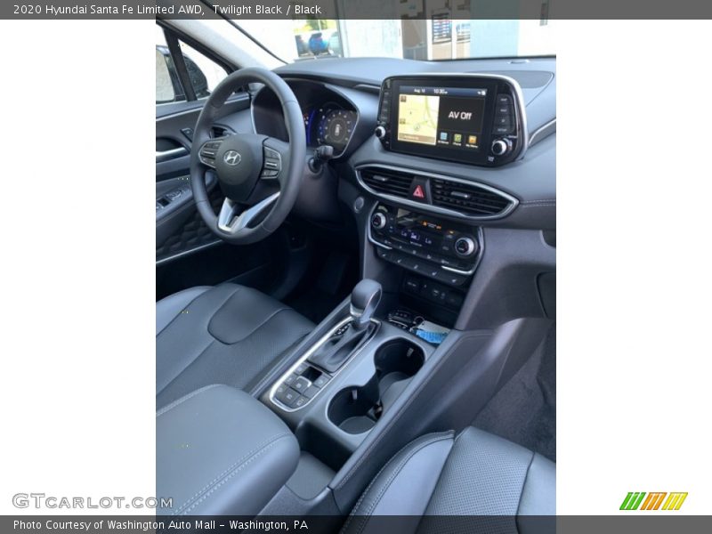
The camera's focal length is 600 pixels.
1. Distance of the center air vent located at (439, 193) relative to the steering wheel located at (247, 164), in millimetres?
around 369mm
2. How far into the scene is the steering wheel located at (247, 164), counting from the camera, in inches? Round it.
around 45in
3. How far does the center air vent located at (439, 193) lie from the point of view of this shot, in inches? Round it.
around 41in
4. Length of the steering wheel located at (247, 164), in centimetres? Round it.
around 34cm
